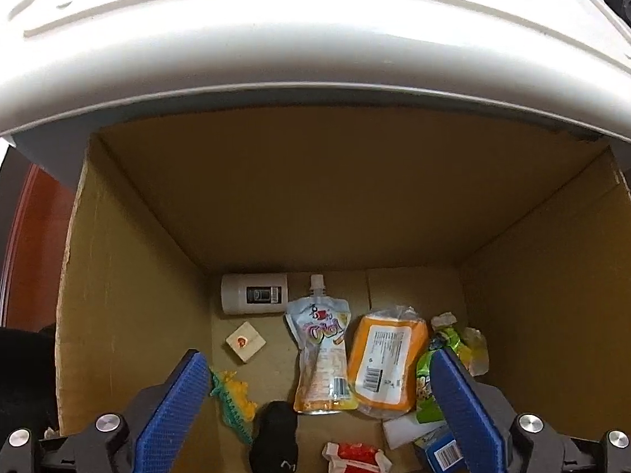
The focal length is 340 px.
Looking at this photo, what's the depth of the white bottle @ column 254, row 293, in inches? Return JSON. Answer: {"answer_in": 15.3}
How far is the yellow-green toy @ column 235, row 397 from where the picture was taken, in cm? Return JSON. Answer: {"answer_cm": 37.4}
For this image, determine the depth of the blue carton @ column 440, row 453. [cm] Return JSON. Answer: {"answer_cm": 33.9}
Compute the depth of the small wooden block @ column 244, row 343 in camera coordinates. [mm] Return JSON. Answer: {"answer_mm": 390}
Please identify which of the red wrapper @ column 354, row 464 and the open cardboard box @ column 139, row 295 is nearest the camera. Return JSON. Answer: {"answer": "open cardboard box"}
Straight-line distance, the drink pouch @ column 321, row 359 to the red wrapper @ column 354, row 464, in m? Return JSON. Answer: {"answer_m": 0.133}
